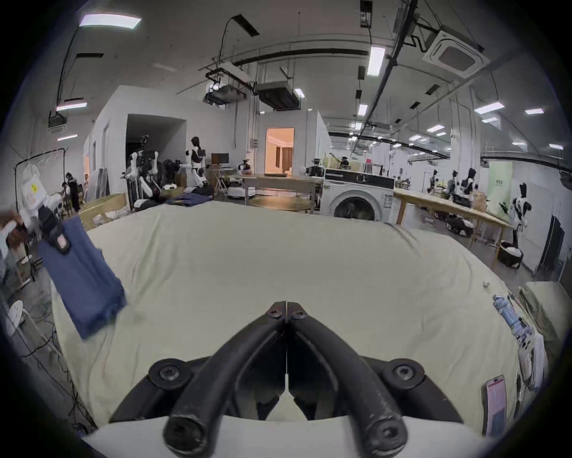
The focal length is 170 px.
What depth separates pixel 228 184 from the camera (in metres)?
4.234

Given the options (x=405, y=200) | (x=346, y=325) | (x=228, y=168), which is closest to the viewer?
(x=346, y=325)

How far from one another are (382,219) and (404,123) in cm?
892.5

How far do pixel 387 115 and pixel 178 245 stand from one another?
388.58 inches

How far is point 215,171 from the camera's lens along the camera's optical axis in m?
4.319

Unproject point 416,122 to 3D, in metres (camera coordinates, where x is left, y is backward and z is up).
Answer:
(-6.267, -5.442, 5.123)

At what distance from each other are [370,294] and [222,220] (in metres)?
0.680

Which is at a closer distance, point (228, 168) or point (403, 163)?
point (228, 168)

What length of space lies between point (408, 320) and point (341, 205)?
3.829ft

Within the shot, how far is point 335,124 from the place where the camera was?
7.228m

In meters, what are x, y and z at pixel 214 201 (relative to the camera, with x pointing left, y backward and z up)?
(0.518, -1.154, 0.199)

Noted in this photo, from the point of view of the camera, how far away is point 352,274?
41.2cm

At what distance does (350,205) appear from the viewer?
1314mm

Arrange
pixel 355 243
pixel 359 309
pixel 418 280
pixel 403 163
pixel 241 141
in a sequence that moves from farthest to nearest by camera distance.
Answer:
pixel 403 163
pixel 241 141
pixel 355 243
pixel 418 280
pixel 359 309

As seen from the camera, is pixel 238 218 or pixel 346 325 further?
pixel 238 218

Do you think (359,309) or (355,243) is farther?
(355,243)

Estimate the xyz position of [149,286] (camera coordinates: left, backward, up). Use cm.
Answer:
(31.8, -29.6, -13.3)

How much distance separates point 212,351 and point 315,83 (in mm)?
9018

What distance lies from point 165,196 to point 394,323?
3351mm

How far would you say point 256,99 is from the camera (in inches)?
204.76

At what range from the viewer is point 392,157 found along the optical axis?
646.3cm

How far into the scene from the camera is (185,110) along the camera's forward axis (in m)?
3.578

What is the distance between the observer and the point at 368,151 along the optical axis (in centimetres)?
679.0
